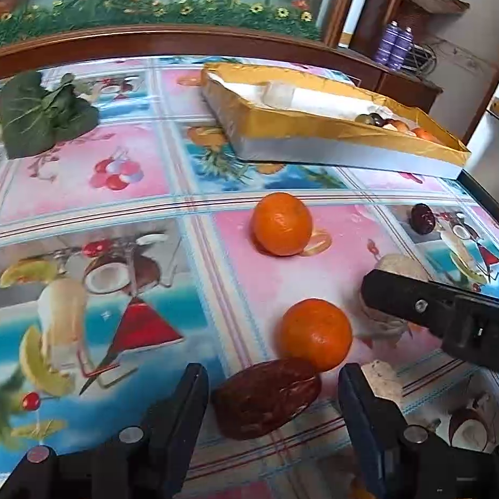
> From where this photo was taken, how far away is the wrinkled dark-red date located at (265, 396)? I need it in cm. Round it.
11 cm.
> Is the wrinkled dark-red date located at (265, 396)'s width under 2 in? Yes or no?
Yes.
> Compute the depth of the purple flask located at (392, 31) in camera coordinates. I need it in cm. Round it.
103 cm.
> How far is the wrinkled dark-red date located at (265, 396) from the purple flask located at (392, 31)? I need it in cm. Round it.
153 cm.
